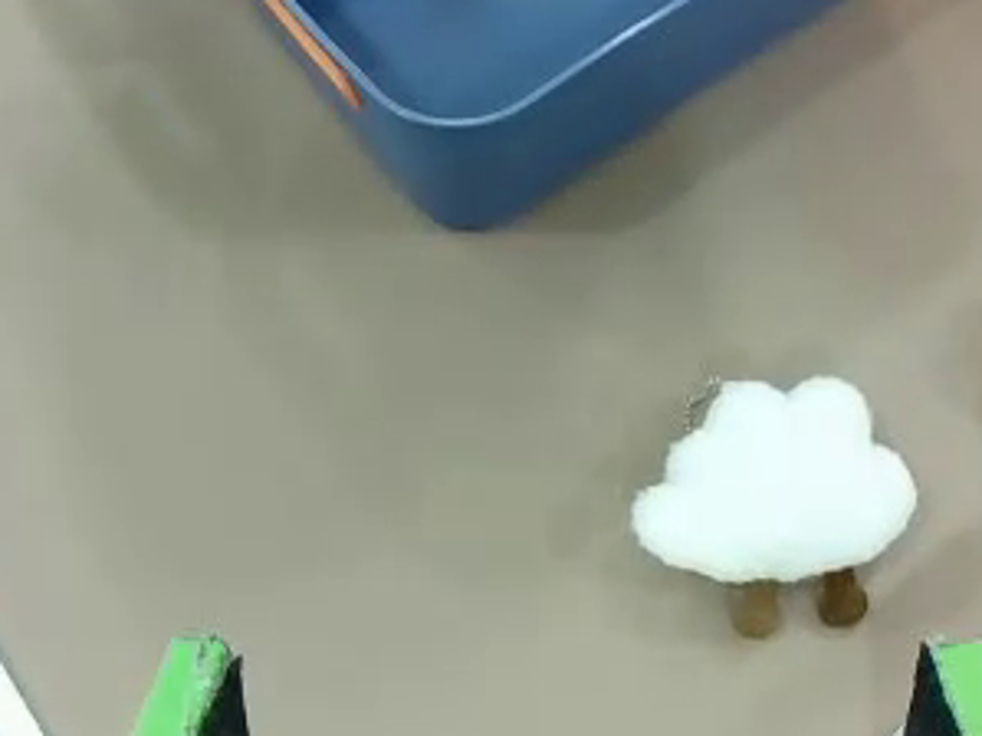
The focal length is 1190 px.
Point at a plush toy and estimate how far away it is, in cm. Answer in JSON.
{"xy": [783, 491], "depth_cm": 41.8}
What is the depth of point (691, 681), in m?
0.429
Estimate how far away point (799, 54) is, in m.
0.530
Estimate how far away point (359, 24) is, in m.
0.526
